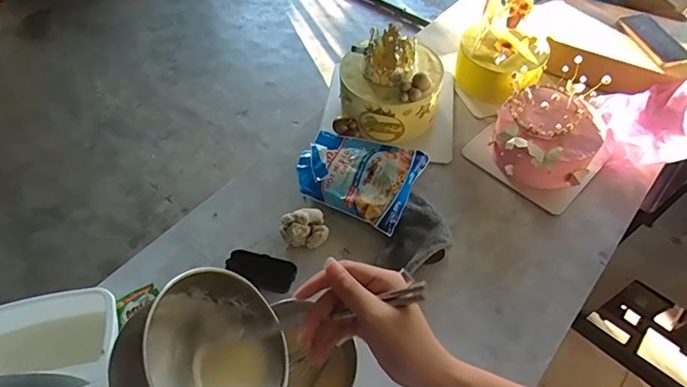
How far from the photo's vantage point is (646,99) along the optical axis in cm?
85.5

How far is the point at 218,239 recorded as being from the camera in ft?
2.461

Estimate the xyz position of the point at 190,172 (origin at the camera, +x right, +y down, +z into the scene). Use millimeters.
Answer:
(-582, -81, 1658)

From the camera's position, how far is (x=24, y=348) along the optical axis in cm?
75.2

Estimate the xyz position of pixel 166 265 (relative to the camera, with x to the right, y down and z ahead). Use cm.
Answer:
(-28.9, 11.8, 71.3)

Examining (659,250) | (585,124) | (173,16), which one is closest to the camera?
(585,124)

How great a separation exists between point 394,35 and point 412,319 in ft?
1.837

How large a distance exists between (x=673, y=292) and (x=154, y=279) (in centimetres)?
103.6

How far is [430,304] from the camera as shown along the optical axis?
67.0 cm

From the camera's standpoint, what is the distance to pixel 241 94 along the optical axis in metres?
1.984

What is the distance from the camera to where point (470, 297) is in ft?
2.221

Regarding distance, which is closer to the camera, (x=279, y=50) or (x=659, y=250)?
(x=659, y=250)

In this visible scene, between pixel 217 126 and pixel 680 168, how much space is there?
156.0 cm

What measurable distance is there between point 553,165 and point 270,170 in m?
0.502

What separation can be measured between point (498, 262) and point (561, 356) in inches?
30.50

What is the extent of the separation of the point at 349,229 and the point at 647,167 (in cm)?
57.0

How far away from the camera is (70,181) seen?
1702 mm

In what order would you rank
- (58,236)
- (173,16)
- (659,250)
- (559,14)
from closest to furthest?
(659,250)
(559,14)
(58,236)
(173,16)

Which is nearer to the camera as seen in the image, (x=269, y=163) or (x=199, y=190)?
(x=269, y=163)

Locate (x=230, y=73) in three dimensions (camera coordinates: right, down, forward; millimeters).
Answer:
(-536, -568, 2074)

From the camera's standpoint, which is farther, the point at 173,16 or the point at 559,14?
the point at 173,16

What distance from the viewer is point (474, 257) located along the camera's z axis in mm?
714

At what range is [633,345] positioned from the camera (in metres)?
1.175
